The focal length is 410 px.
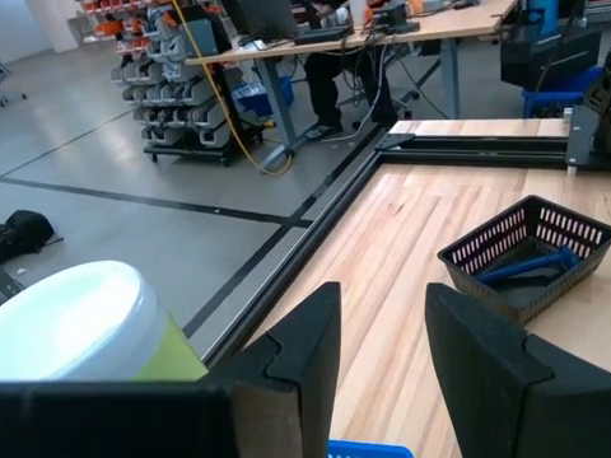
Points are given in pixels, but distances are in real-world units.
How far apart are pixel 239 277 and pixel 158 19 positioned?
1.896 metres

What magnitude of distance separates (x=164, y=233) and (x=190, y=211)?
0.236 metres

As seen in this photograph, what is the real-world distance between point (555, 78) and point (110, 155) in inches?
149.15

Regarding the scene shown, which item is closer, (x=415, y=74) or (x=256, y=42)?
(x=256, y=42)

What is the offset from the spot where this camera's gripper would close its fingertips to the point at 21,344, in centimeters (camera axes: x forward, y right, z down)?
(12.3, -17.0, 4.0)

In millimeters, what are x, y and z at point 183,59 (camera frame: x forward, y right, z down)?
(2848, -801, -1134)

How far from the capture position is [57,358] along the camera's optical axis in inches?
8.41

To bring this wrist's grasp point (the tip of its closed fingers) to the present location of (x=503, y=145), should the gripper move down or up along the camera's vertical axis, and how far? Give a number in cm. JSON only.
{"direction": "up", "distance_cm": 16.1}

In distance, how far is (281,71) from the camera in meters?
3.815

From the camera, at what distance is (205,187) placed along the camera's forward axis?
3.049 meters

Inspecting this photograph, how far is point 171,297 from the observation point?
6.965 feet

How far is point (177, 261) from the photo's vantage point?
93.12 inches

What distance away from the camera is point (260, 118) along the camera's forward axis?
11.784ft

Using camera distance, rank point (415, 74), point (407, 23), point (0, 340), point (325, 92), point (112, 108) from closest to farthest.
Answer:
point (0, 340), point (407, 23), point (325, 92), point (415, 74), point (112, 108)

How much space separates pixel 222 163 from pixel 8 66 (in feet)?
16.166

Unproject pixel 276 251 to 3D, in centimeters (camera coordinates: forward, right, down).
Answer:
(219.5, -14.3, 11.7)

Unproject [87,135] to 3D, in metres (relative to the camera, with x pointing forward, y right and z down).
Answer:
(4.822, -2.398, -1.036)

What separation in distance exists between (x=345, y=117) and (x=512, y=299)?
3.031m

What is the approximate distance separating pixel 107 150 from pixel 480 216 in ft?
14.371

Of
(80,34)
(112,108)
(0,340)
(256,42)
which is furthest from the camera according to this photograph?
(80,34)

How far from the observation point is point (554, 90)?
2.234m

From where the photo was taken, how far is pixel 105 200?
332.0 cm

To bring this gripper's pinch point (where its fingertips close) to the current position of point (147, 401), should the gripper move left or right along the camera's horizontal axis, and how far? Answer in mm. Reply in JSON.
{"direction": "left", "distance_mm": 35}

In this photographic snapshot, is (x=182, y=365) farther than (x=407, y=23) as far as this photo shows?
No

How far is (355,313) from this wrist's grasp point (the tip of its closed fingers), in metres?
0.370

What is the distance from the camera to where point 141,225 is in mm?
2838

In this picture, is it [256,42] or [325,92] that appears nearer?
[256,42]
